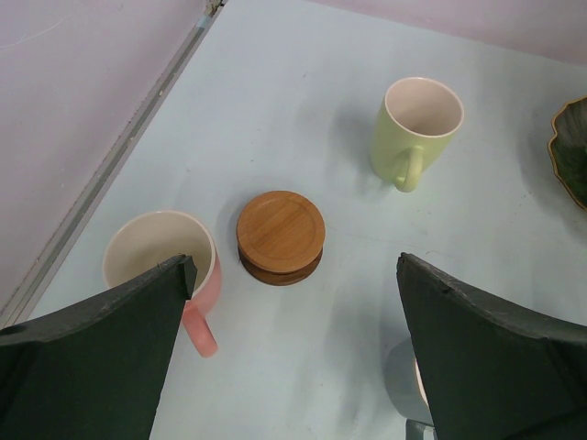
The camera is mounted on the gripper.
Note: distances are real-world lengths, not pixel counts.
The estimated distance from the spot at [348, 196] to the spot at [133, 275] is 24.5 cm.
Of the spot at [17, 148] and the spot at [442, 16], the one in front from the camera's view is the spot at [17, 148].
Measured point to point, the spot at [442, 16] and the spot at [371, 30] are 11.5 cm apart.
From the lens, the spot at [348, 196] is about 42.4 cm away.
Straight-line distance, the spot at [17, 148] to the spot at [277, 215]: 26.7 cm.
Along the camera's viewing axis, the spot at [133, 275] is 30.0 cm out.
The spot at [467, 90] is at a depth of 51.9 cm.
